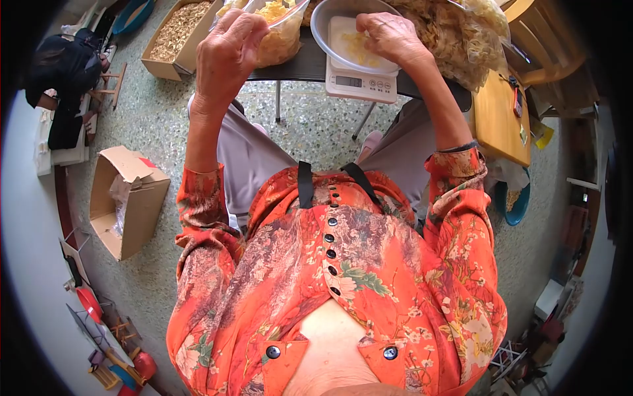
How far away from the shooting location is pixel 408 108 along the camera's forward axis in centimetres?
46.0

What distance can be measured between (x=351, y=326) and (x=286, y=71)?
407mm

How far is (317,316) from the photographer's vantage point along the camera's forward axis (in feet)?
0.511

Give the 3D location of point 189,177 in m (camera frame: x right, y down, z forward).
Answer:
(-0.177, -0.023, 0.250)

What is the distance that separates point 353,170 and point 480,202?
31.3 cm

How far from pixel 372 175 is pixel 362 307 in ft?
1.115

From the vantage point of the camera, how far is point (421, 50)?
188 millimetres

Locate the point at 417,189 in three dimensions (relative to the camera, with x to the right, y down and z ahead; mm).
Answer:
(244, -10, 432)

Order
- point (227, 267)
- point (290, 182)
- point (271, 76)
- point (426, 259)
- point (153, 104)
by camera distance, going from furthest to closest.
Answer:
1. point (153, 104)
2. point (290, 182)
3. point (271, 76)
4. point (227, 267)
5. point (426, 259)

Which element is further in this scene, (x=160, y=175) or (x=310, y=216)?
(x=160, y=175)

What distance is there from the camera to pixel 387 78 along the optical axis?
323 mm

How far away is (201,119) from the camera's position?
0.206m

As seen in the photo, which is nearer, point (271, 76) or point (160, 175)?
point (271, 76)

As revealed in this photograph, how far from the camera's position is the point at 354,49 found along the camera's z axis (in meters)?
0.287

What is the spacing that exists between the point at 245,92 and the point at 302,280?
864 mm

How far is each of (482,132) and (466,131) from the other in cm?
39.3

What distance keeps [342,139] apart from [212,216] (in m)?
0.685

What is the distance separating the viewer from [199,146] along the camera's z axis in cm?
22.5

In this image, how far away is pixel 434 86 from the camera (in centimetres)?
20.4

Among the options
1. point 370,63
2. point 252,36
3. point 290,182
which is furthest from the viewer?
point 290,182

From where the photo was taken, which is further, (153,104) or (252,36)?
(153,104)

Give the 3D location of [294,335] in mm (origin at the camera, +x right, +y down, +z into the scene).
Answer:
(-16, 118, 138)

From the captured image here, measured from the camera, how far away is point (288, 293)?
0.636 ft
